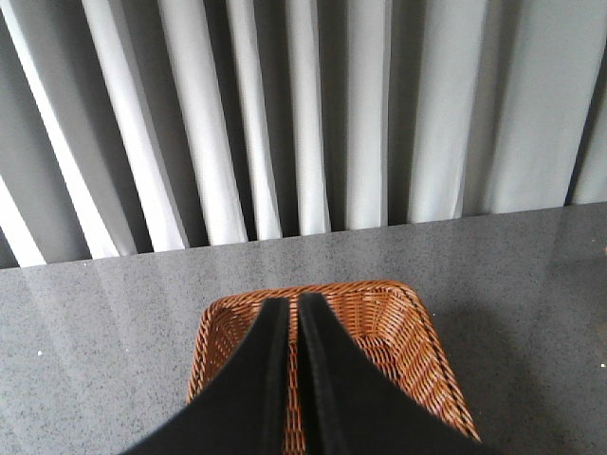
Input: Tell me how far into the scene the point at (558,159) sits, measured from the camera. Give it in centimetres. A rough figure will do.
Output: Roughly 74 centimetres.
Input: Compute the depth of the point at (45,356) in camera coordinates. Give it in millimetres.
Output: 577 millimetres or so.
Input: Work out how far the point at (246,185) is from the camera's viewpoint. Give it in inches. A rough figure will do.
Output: 29 inches.
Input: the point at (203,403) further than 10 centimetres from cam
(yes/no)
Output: No
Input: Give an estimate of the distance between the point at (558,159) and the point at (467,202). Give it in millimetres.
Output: 150 millimetres or so.
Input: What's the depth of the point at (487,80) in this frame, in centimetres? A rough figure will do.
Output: 67 centimetres.
